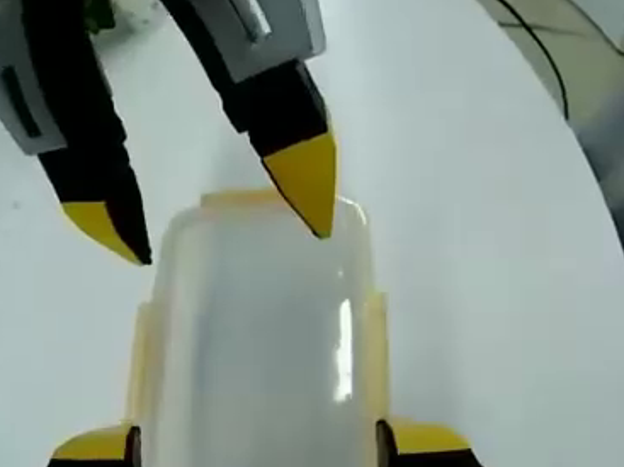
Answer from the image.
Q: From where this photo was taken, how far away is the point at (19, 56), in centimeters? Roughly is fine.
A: Roughly 7 centimeters from the viewpoint.
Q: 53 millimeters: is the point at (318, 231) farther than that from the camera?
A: yep
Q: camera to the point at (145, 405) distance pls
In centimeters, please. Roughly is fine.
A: The depth is 21 centimeters.
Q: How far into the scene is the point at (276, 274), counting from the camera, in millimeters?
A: Approximately 241 millimeters.
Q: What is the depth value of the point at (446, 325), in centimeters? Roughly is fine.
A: 21 centimeters, roughly.
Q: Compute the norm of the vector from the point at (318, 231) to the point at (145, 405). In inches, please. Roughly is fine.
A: 7 inches
